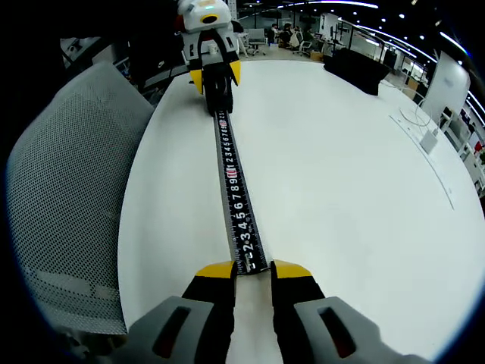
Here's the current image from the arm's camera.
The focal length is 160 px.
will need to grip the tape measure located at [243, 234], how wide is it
2.5 centimeters

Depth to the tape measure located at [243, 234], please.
13.5 centimeters

